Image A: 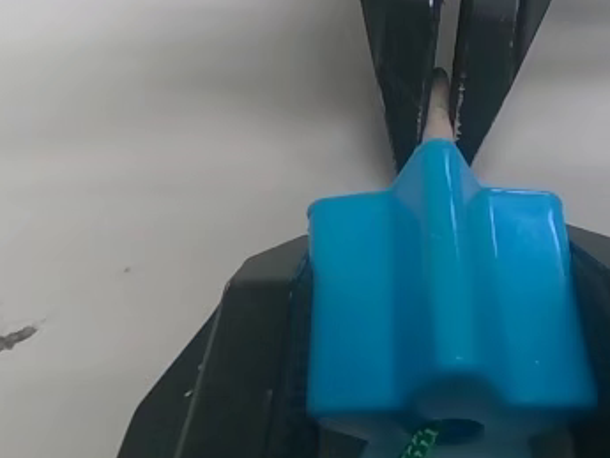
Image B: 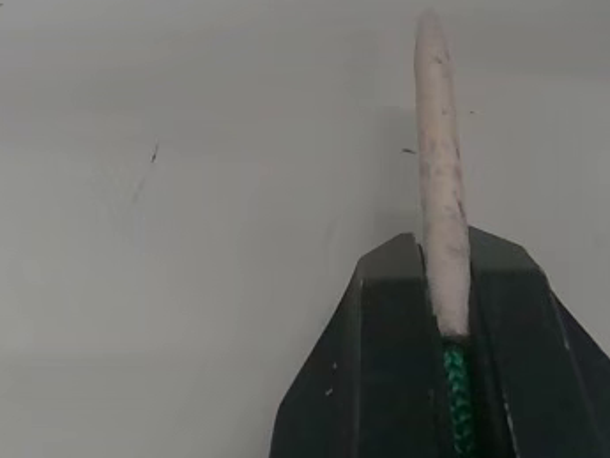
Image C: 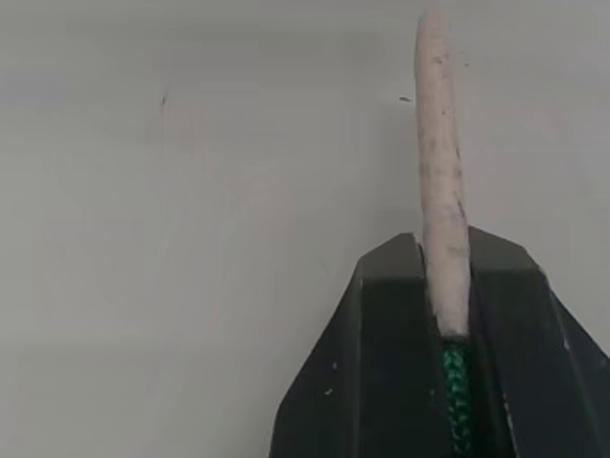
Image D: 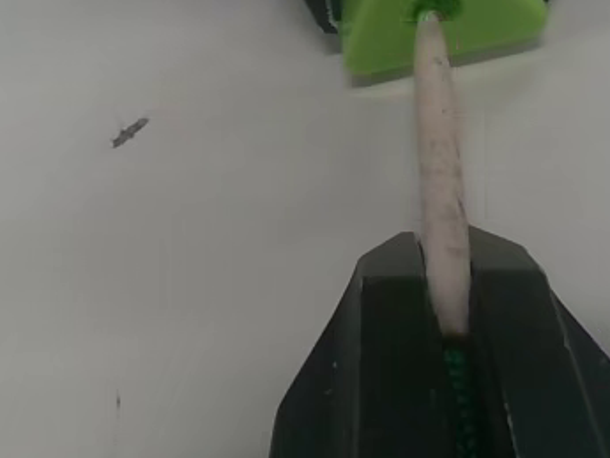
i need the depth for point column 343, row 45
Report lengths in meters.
0.109
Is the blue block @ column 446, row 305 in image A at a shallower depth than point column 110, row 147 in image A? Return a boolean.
True
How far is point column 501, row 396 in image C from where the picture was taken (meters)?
0.062
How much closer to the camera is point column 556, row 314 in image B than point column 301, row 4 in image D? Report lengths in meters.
0.056
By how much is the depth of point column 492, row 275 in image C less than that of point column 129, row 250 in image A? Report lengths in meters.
0.042
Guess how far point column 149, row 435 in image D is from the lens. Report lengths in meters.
0.109
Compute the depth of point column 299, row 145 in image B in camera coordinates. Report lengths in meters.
0.115
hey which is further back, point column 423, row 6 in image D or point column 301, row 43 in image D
point column 301, row 43 in image D
